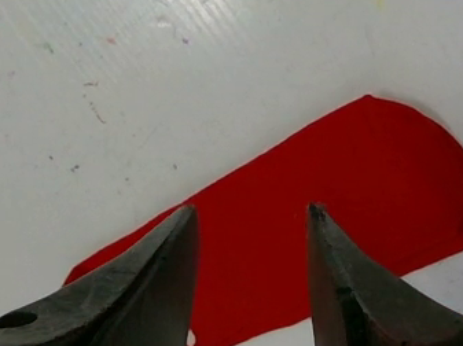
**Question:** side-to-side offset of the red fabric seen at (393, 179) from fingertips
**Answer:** About 6.3 cm to the right.

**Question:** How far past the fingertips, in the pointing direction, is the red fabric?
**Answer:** About 7.2 cm, forward only.

